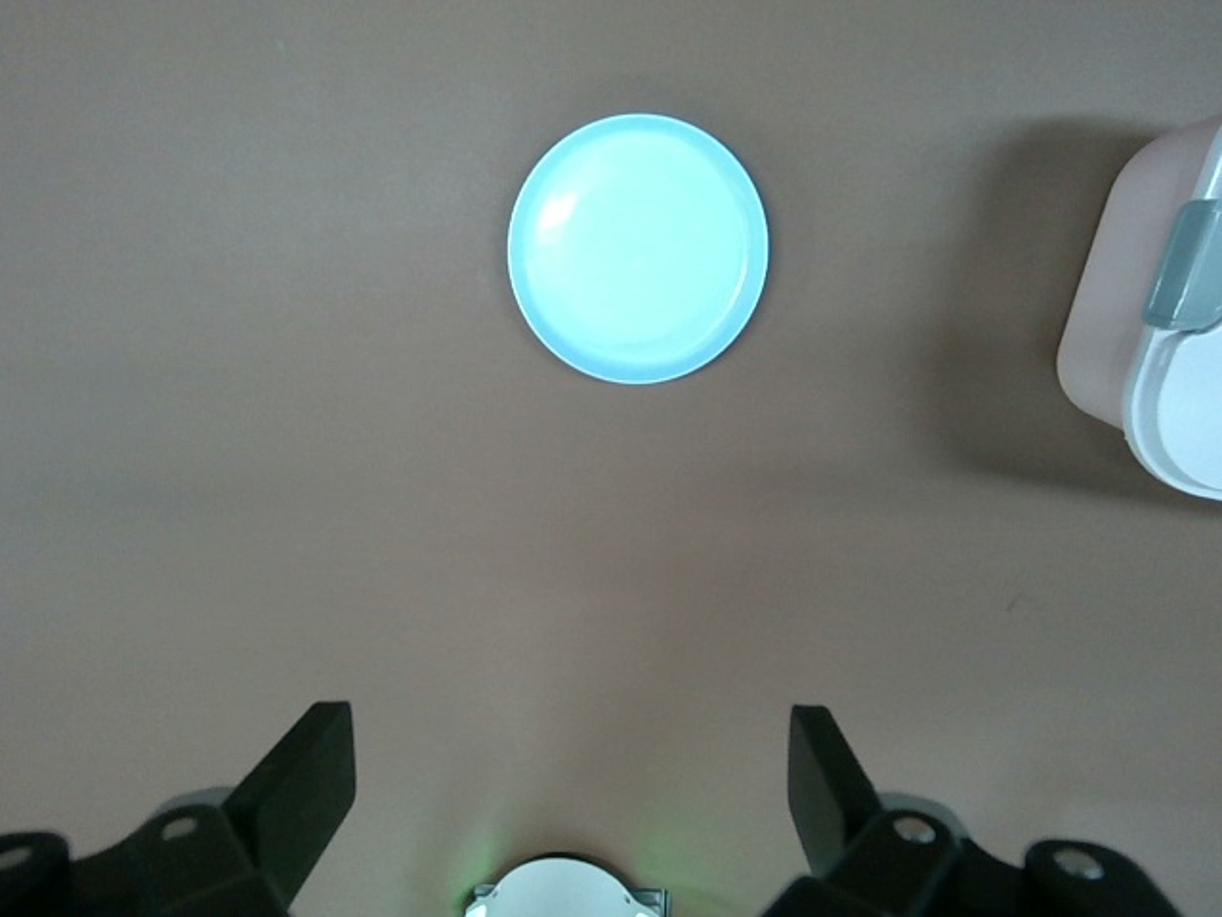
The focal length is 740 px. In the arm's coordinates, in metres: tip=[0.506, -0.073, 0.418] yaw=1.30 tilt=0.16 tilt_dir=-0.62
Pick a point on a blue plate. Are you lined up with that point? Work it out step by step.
Blue plate: pixel (638, 249)
Going straight down, the gripper lands at: (633, 415)
Gap right in the image ≈ 0.005 m
Gap up in the image ≈ 0.124 m
Image right, in the arm's axes = (cos(yaw), sin(yaw)) = (cos(1.30), sin(1.30)) = (0.267, 0.964)
Image up, in the arm's axes = (-sin(yaw), cos(yaw)) = (-0.964, 0.267)
Move = gap right · image right + gap up · image up = 0.005 · (0.267, 0.964) + 0.124 · (-0.964, 0.267) = (-0.118, 0.038) m
New position = tip + move = (0.506, -0.073) + (-0.118, 0.038) = (0.388, -0.035) m
Length of the move = √((-0.118)² + 0.038²) = 0.124 m
Lined up (within 0.02 m)? 0.124 ≥ 0.02, so no
